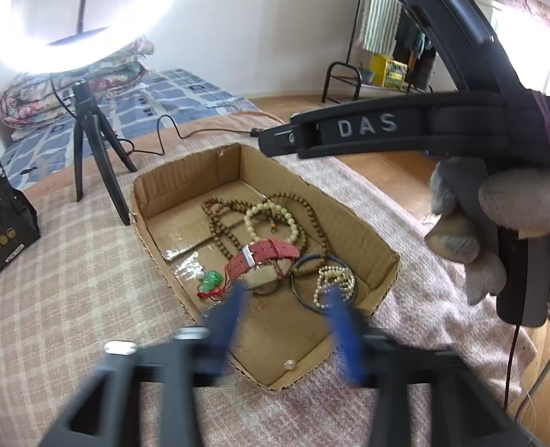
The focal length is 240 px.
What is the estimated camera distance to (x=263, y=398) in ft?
0.541

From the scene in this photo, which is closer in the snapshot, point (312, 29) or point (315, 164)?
point (315, 164)

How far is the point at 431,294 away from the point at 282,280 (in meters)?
0.185

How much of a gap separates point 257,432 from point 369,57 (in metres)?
2.362

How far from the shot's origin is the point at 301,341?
7.90 inches

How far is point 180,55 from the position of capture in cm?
120.4

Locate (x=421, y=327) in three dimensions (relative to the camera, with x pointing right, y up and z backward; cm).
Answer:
(15.7, -11.2, -21.1)

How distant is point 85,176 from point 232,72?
1.510m

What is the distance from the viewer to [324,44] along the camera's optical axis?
164.6 cm

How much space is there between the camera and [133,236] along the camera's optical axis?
10.77 inches

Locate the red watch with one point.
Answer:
[263, 259]

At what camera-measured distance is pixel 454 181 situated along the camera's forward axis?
9.6 centimetres

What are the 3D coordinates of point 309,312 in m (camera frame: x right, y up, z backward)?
(0.033, -0.085, -0.222)

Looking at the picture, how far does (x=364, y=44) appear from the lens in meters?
1.380

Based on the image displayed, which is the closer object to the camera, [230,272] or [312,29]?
[230,272]

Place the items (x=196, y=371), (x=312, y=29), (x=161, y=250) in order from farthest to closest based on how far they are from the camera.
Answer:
(x=312, y=29), (x=161, y=250), (x=196, y=371)

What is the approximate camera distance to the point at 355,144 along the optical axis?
0.082 m

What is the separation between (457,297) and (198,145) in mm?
498
